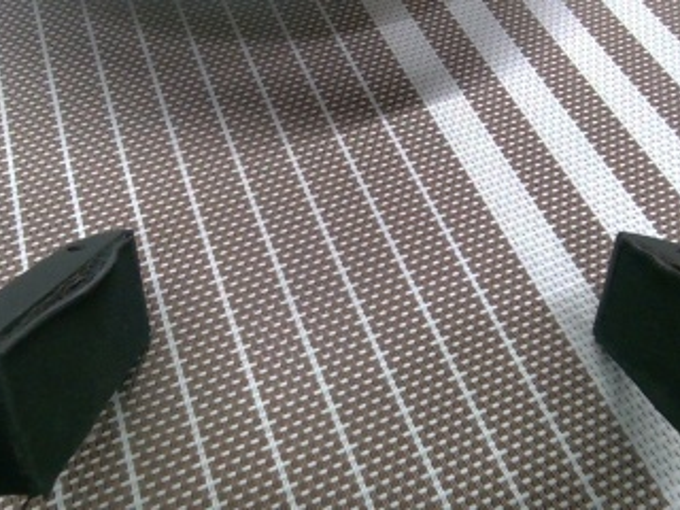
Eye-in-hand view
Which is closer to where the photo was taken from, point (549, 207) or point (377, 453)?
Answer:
point (377, 453)
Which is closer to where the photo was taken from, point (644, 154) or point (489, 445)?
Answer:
point (489, 445)
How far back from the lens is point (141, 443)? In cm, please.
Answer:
8.6 cm
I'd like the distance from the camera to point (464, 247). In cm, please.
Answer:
10.3 cm
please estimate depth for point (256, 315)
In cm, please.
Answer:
9.6 cm
